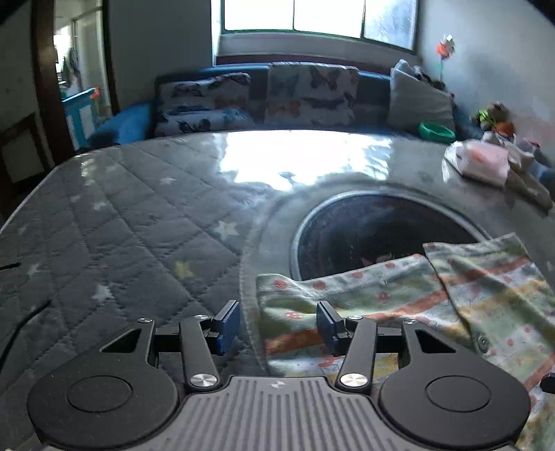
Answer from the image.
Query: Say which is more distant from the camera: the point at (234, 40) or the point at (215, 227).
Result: The point at (234, 40) is farther.
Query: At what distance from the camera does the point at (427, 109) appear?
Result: Looks like 59.2 inches.
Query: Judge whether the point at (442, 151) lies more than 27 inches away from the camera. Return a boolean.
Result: false
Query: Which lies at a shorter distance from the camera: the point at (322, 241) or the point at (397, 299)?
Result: The point at (397, 299), I think.
